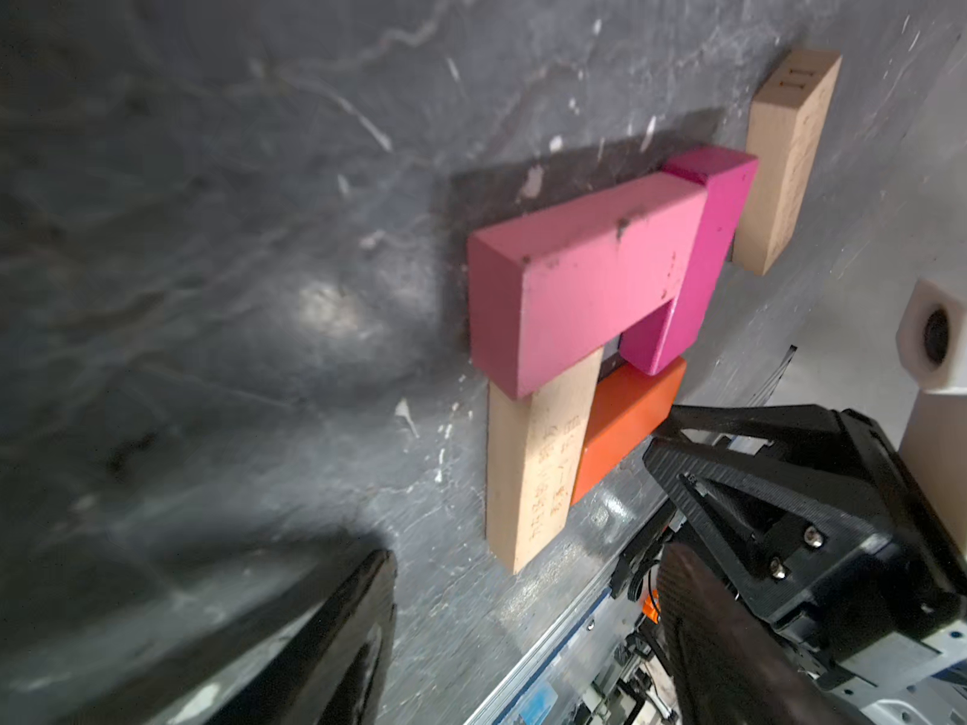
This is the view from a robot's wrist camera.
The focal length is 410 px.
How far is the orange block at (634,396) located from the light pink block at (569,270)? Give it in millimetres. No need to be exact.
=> Around 72 millimetres.
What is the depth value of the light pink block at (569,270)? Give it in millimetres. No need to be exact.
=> Around 71 millimetres.
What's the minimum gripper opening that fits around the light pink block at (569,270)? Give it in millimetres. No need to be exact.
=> Around 30 millimetres.
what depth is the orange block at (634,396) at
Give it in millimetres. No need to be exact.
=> Around 132 millimetres.
